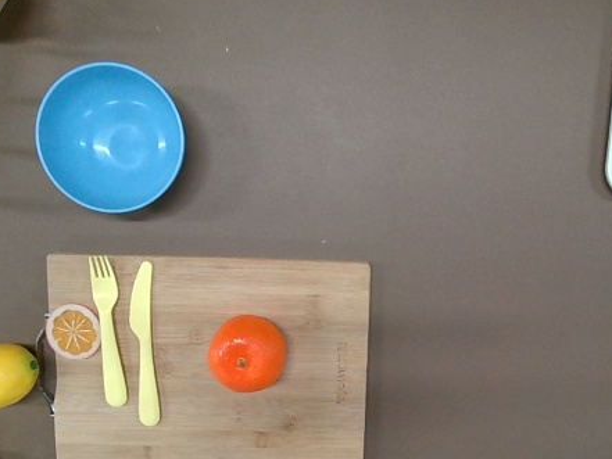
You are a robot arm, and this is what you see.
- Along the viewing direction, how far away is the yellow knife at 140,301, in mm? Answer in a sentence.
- Relative to the camera, the yellow knife at 140,301 sits at a depth of 549 mm.
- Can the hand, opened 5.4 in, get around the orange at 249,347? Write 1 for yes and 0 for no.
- 1
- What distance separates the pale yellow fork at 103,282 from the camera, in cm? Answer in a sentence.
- From the lens, the pale yellow fork at 103,282 is about 54.2 cm away.
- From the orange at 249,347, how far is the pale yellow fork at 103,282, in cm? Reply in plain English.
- Straight-line distance, the orange at 249,347 to the pale yellow fork at 103,282: 17.1 cm.
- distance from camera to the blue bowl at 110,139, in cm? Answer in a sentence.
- The estimated depth of the blue bowl at 110,139 from the camera is 52.9 cm.
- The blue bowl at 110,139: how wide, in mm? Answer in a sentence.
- To fit around the blue bowl at 110,139, the fingers should spread 130 mm.
